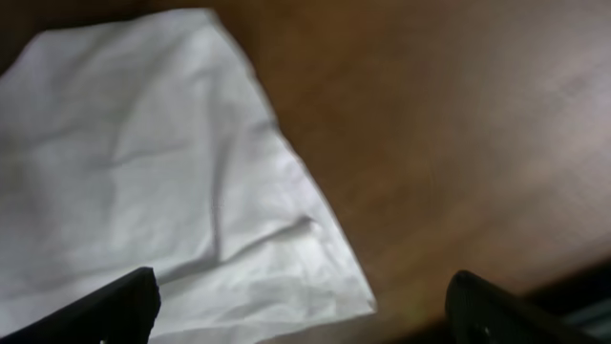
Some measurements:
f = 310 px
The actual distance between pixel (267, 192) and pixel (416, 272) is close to 5 inches.
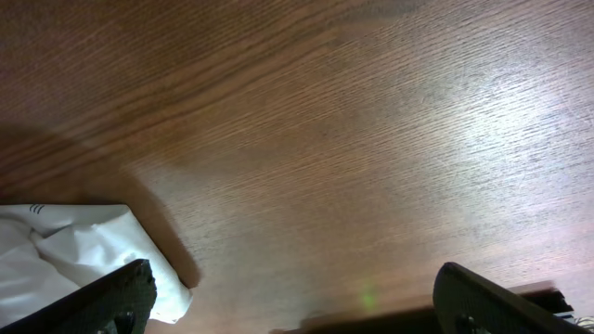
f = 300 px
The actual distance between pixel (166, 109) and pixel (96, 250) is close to 6 inches.
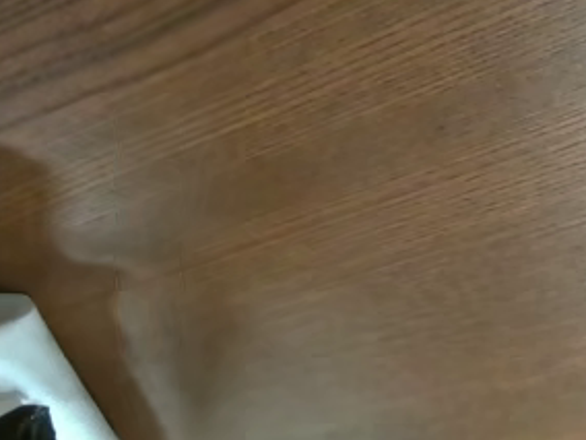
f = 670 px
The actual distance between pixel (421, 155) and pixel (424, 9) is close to 2 inches.
